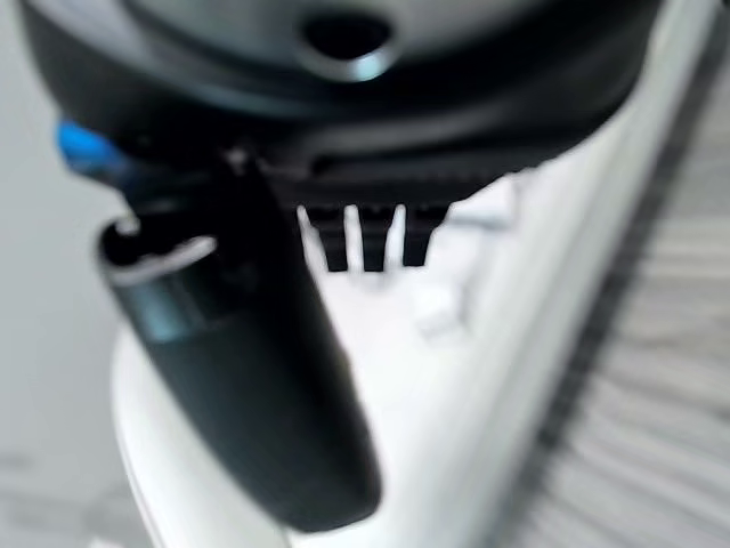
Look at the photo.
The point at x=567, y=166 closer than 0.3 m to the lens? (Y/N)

N

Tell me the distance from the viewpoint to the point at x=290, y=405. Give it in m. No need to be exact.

0.06 m

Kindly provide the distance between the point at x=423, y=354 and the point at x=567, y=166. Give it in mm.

300 mm

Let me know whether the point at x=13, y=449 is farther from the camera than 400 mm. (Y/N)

Y

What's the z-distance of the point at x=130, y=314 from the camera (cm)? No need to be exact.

5 cm

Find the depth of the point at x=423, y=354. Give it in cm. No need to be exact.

43 cm

